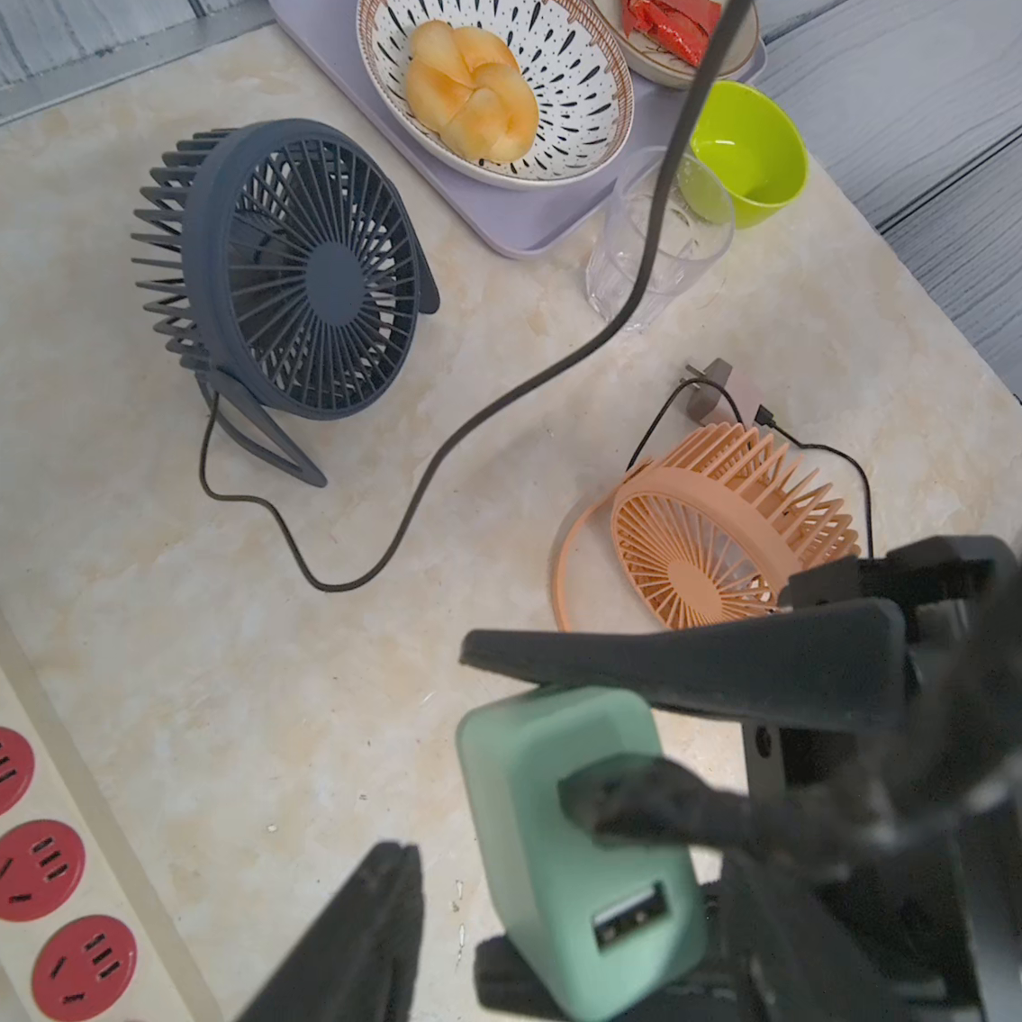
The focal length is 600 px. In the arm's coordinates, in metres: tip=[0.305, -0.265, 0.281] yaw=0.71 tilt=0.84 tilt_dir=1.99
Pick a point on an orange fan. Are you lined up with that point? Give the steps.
Orange fan: pixel (717, 526)
Spot straight below the gripper: (555, 857)
Offset right in the image: about 0.126 m
Offset up in the image: about 0.104 m
Image right, in the arm's axes = (cos(yaw), sin(yaw)) = (cos(0.71), sin(0.71)) = (0.758, 0.652)
Image up, in the arm's axes = (-sin(yaw), cos(yaw)) = (-0.652, 0.758)
Move = offset right * image right + offset up * image up = 0.126 * (0.758, 0.652) + 0.104 * (-0.652, 0.758) = (0.028, 0.161) m
Target = tip + move = (0.305, -0.265) + (0.028, 0.161) = (0.333, -0.104) m
Length of the move = sqrt(0.028^2 + 0.161^2) = 0.163 m
Lined up (within 0.02 m)? 0.163 >= 0.02, so no
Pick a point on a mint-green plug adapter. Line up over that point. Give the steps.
Mint-green plug adapter: pixel (597, 908)
Spot straight below the gripper: (555, 857)
Offset right in the image: about 0.005 m
Offset up in the image: about -0.006 m
Image right, in the arm's axes = (cos(yaw), sin(yaw)) = (cos(0.71), sin(0.71)) = (0.758, 0.652)
Image up, in the arm's axes = (-sin(yaw), cos(yaw)) = (-0.652, 0.758)
Move = offset right * image right + offset up * image up = 0.005 * (0.758, 0.652) + (-0.006) * (-0.652, 0.758) = (0.008, -0.001) m
Target = tip + move = (0.305, -0.265) + (0.008, -0.001) = (0.313, -0.266) m
Length of the move = sqrt(0.008^2 + (-0.001)^2) = 0.008 m
Already lined up (within 0.02 m)? 0.008 < 0.02, so yes
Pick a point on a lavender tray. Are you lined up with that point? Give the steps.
Lavender tray: pixel (519, 222)
Spot straight below the gripper: (555, 857)
Offset right in the image: about 0.053 m (as if seen from straight overhead; perspective puts the point's pixel left of the landing spot)
Offset up in the image: about 0.346 m
Image right, in the arm's axes = (cos(yaw), sin(yaw)) = (cos(0.71), sin(0.71)) = (0.758, 0.652)
Image up, in the arm's axes = (-sin(yaw), cos(yaw)) = (-0.652, 0.758)
Move = offset right * image right + offset up * image up = 0.053 * (0.758, 0.652) + 0.346 * (-0.652, 0.758) = (-0.185, 0.297) m
Target = tip + move = (0.305, -0.265) + (-0.185, 0.297) = (0.120, 0.032) m
Length of the move = sqrt((-0.185)^2 + 0.297^2) = 0.350 m
Lined up (within 0.02 m)? 0.350 >= 0.02, so no
